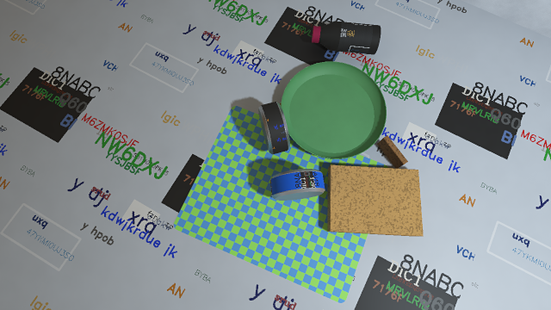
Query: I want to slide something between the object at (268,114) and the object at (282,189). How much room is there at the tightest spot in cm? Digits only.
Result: 4.0
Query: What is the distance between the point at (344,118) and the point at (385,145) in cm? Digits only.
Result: 8.7
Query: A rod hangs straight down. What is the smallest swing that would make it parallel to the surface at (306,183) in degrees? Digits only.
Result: 77
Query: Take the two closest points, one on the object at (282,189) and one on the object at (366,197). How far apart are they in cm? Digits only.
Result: 1.4
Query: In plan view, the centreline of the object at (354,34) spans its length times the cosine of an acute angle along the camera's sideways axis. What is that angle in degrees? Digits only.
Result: 6
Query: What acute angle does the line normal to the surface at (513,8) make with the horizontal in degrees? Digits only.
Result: 0
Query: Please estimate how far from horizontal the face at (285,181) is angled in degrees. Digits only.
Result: 29
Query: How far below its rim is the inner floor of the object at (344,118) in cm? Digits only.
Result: 1.9
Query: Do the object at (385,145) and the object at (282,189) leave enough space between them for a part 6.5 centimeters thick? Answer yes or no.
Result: Yes
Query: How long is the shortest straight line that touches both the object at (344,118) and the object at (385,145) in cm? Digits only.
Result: 0.5
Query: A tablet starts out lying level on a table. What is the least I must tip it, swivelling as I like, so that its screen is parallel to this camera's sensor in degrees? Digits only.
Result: 16
